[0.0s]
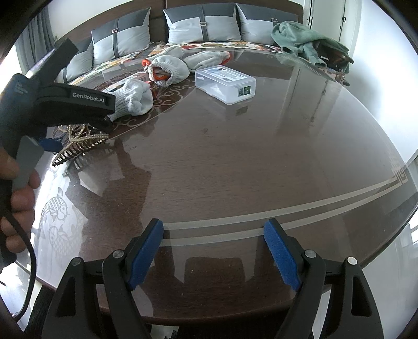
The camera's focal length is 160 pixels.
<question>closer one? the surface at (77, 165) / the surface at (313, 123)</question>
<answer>the surface at (77, 165)</answer>
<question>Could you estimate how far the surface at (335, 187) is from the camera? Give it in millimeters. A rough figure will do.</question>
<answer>about 135 mm</answer>
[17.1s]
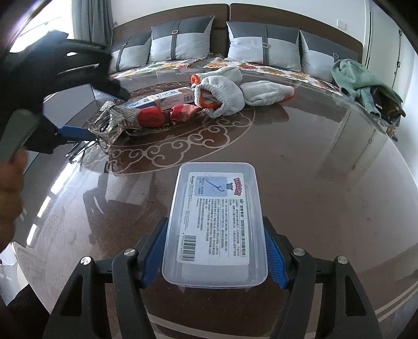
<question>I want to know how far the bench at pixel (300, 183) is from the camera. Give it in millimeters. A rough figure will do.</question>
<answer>about 150 mm</answer>
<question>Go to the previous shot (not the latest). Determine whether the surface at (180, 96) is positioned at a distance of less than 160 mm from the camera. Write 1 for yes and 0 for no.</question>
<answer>0</answer>
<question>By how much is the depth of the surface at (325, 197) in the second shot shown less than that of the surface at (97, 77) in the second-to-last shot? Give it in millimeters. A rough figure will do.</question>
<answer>254 mm</answer>
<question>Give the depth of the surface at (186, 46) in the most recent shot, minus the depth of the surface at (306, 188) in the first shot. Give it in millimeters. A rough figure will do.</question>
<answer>796 mm</answer>
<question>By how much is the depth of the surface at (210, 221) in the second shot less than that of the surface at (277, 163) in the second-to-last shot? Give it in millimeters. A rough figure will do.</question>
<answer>58 mm</answer>
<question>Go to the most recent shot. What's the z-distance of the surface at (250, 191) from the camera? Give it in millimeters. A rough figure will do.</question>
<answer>about 107 mm</answer>
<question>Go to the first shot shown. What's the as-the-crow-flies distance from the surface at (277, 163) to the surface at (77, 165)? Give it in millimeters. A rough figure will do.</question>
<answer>about 248 mm</answer>
